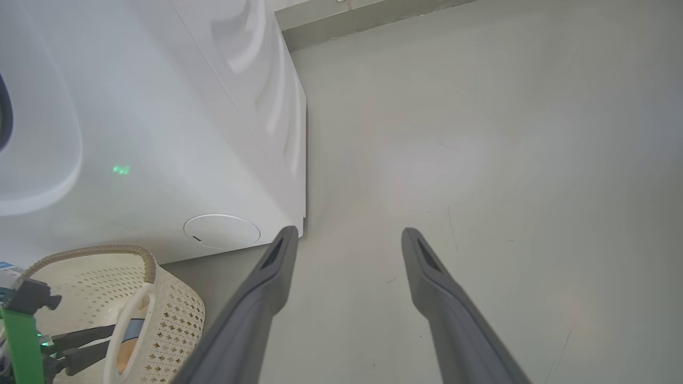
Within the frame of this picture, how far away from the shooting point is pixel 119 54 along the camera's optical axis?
0.18 metres

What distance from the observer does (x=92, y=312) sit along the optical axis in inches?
16.83

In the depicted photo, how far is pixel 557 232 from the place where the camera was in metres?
0.34

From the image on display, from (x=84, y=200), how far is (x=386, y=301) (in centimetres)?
38.8

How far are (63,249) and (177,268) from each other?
0.16 meters

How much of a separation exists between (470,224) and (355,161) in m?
0.23

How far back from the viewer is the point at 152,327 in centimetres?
28.8

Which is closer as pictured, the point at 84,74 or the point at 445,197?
the point at 84,74

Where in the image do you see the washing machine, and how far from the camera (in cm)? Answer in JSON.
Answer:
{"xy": [160, 134], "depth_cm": 23.6}

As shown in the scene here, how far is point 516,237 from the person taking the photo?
0.35 metres

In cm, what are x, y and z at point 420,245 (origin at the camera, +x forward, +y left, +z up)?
(9.3, -2.8, -1.9)

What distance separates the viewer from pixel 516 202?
0.38 meters

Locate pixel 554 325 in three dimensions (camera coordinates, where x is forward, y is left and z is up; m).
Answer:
(0.283, -0.238, -0.150)

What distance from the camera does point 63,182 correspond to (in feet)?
0.93

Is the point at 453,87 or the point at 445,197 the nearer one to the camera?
the point at 445,197

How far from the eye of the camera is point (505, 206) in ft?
1.24

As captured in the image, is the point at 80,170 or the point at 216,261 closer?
the point at 80,170
